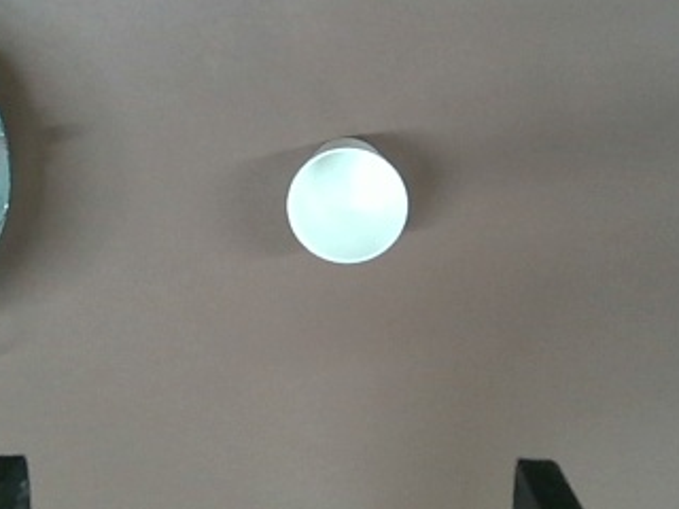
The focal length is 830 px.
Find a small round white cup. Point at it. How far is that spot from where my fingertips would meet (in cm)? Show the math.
Where the fingertips would meet: pixel (271, 504), depth ≈ 16.4 cm
Small round white cup: pixel (346, 196), depth ≈ 52.4 cm
Ahead = object depth − fingertip depth = 52.4 − 16.4 = 36.0 cm
Right of the fingertips ≈ 2.6 cm
Down from the fingertips ≈ -6.1 cm
Straight-line distance = √(ahead² + right² + down²) = √(36.0² + 2.6² + (-6.1)²) = 36.6 cm
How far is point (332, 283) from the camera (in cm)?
63.1
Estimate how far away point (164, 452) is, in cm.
67.1
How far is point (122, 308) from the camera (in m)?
0.639
